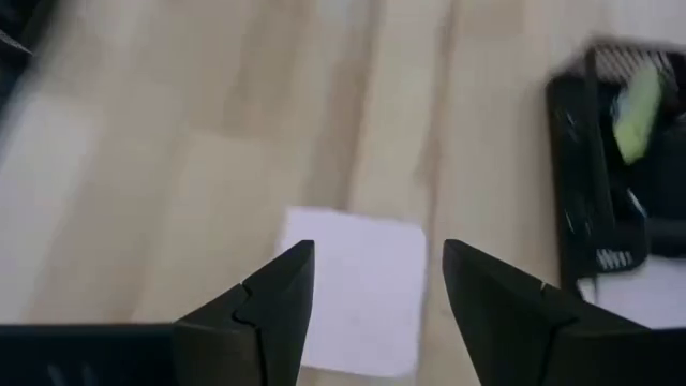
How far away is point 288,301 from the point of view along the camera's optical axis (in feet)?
0.247

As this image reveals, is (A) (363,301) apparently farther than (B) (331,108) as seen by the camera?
No

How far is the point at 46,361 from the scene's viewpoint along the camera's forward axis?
0.115 ft

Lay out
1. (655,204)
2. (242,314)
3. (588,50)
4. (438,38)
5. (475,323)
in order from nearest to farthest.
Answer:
(242,314)
(475,323)
(655,204)
(588,50)
(438,38)

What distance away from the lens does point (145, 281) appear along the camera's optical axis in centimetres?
17.6

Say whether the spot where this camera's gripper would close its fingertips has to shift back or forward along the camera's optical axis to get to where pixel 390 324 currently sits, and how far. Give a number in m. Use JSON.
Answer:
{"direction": "forward", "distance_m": 0.069}

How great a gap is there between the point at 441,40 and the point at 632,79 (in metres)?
0.110

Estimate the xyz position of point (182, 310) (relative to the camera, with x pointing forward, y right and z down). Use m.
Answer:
(0.173, -0.081, 0.058)

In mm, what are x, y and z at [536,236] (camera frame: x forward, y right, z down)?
(197, 109, 24)

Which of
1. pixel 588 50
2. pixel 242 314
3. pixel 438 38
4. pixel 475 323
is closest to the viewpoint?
pixel 242 314

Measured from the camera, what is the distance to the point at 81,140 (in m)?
0.192

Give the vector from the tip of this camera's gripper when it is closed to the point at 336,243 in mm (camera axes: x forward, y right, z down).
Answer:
(78, -15, 8)

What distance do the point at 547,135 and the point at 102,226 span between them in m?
0.261

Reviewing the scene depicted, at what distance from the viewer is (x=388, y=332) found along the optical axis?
17.7cm

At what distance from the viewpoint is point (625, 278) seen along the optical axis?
188mm

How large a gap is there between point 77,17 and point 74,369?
0.254 meters

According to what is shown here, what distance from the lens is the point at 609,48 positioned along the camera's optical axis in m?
0.192

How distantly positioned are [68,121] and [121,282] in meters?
0.097

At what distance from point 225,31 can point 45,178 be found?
131 mm

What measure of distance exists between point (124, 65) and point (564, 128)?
261 mm

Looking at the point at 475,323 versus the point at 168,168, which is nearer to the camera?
the point at 475,323

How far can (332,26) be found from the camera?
0.735 feet

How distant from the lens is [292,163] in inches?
7.79

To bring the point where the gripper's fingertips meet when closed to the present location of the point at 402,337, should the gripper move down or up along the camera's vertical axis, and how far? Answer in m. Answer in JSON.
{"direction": "down", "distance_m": 0.054}

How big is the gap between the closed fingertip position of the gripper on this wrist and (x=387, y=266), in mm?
80

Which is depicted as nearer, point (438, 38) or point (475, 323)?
point (475, 323)

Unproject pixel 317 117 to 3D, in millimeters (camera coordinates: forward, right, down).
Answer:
(207, -16, -46)
